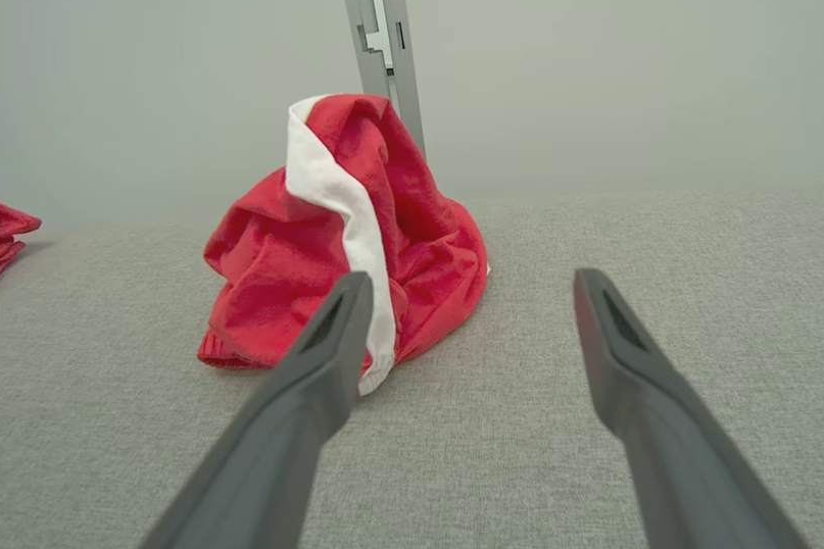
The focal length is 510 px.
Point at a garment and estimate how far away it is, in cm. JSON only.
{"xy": [347, 212], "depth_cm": 23.7}
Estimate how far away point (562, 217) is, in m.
0.429
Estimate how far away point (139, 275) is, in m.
0.412
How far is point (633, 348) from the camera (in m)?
0.086
